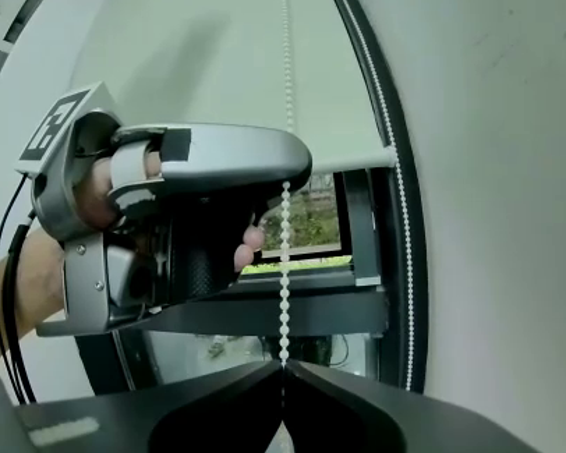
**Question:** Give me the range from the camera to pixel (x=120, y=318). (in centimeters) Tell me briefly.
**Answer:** Depth: 9.0 cm.

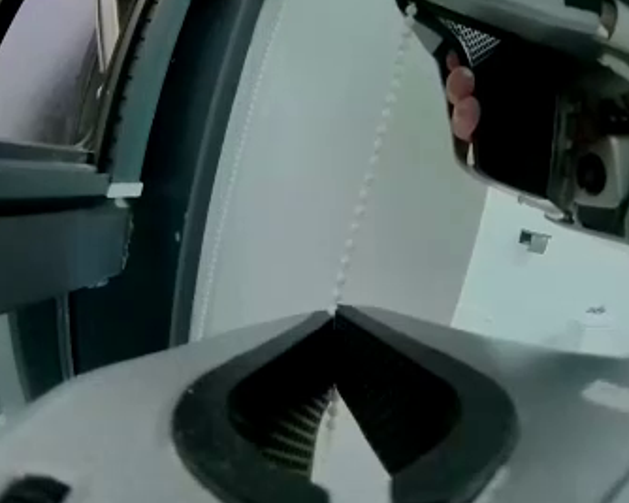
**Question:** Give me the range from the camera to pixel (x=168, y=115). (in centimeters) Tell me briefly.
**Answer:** Depth: 19.5 cm.

